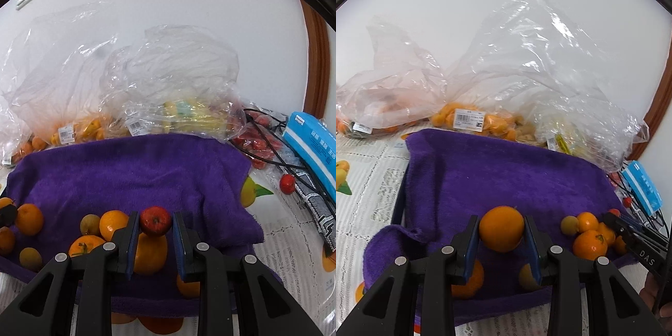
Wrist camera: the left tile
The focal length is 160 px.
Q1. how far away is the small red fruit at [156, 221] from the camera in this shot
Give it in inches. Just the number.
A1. 4.2

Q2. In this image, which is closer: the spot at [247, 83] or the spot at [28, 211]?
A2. spot at [28, 211]

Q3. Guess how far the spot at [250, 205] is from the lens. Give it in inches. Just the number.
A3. 6.6

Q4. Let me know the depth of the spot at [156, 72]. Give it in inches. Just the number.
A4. 6.7

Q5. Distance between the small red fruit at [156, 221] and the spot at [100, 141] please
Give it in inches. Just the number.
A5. 6.7

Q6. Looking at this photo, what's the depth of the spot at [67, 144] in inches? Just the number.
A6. 11.2

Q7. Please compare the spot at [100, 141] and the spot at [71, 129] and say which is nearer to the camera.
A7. spot at [100, 141]

